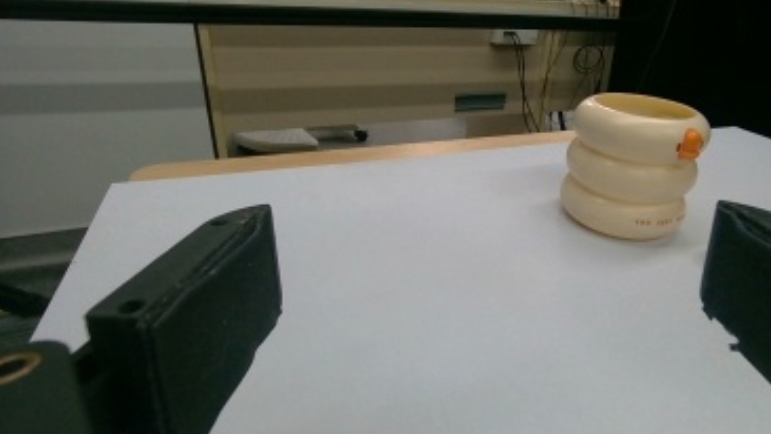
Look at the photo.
width of the cup located at (639, 144) (m): 0.097
range to the cup located at (639, 144) (m): 0.329
